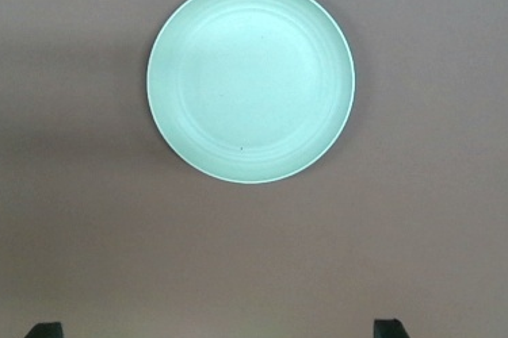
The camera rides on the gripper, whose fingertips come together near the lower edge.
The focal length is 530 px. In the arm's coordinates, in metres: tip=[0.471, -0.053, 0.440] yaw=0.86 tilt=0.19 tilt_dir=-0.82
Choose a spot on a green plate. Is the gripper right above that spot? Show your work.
Green plate: at (251, 81)
Spot straight below the gripper: (247, 75)
Gap right in the image ~ 0.004 m
Gap up in the image ~ -0.007 m
Image right, in the arm's axes = (cos(yaw), sin(yaw)) = (cos(0.86), sin(0.86)) = (0.652, 0.758)
Image up, in the arm's axes = (-sin(yaw), cos(yaw)) = (-0.758, 0.652)
Move = gap right * image right + gap up * image up = 0.004 * (0.652, 0.758) + (-0.007) * (-0.758, 0.652) = (0.008, -0.002) m
Goal = tip + move = (0.471, -0.053) + (0.008, -0.002) = (0.479, -0.055) m
Length of the move = sqrt(0.008**2 + (-0.002)**2) = 0.008 m
Lined up (within 0.02 m)? 0.008 < 0.02, so yes
